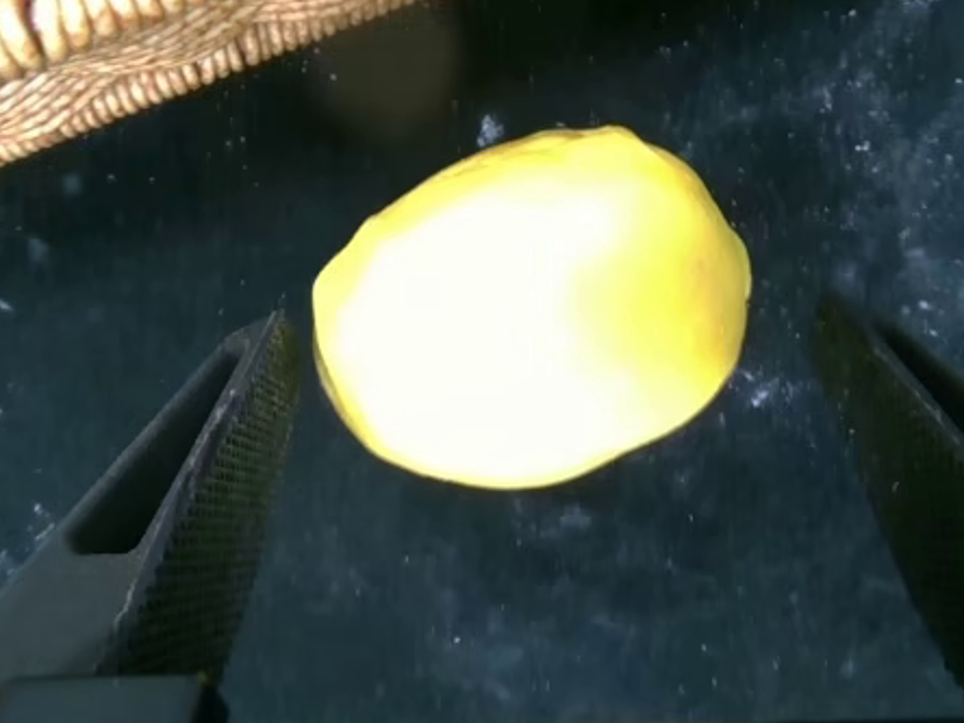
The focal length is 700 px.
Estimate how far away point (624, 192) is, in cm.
10.5
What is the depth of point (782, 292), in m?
0.164
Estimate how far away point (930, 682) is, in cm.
19.9
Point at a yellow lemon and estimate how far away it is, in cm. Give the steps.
Location: (533, 296)
Endpoints: (340, 409), (724, 217)
Size in the image = √((724 − 340)² + (409 − 217)²) = 429 px
Actual size ≈ 7.0 cm
Depth = focal length × actual size / size in the image = 700 × 7.0 / 429 = 11.4 cm
